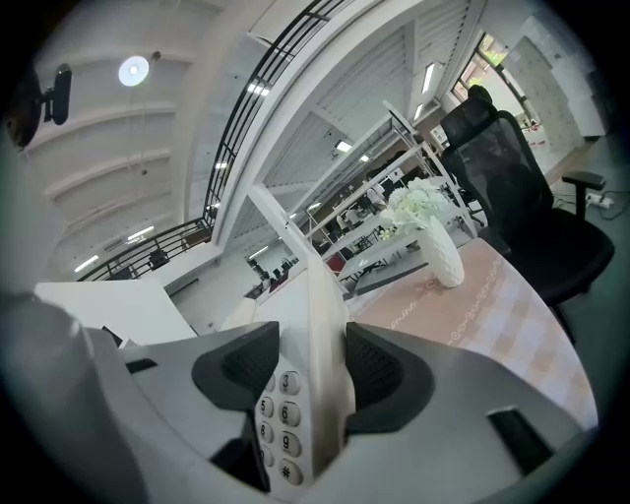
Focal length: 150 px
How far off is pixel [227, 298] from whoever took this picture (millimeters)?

4323 millimeters.

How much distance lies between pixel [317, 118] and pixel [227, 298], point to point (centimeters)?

527.3 centimeters.

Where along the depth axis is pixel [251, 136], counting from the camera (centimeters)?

164.6 centimeters.

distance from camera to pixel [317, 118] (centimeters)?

200.2 centimeters.

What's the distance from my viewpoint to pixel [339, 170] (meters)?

1.834 meters.

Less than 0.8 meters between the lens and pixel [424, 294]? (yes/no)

Yes.

